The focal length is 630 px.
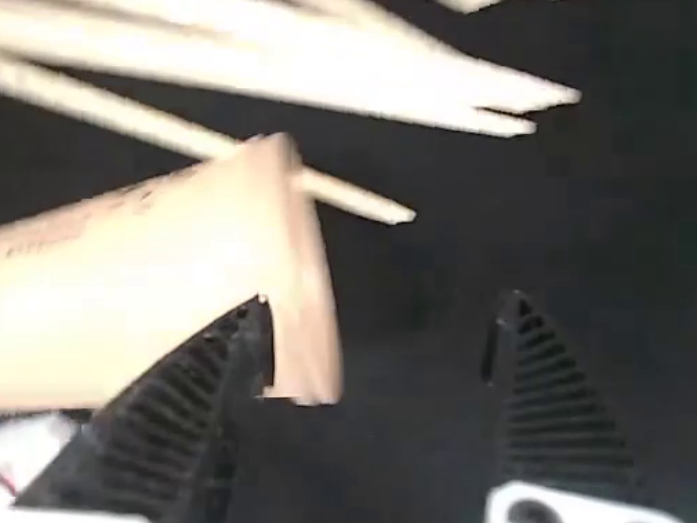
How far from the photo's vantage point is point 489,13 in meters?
0.196

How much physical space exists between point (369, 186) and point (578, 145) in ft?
0.239

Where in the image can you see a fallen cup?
[118,298]

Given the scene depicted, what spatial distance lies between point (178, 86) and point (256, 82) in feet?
0.078

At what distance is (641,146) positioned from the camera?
0.722ft

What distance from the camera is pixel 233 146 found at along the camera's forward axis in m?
0.195

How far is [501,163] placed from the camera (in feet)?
0.701

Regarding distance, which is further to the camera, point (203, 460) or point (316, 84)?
point (316, 84)

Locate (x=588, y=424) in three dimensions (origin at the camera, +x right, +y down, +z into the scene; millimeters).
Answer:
(36, 24, 98)

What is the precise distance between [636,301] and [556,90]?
8.8 centimetres

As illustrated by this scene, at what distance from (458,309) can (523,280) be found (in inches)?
1.00

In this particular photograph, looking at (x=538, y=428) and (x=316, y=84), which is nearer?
(x=538, y=428)

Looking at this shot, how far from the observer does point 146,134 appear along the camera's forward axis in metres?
0.190

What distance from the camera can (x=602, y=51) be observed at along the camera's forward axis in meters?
0.207

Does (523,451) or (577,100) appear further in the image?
(577,100)

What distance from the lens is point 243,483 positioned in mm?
242

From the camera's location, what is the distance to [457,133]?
0.207 metres

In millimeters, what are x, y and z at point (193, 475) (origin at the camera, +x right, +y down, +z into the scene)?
(-22, 30, 90)
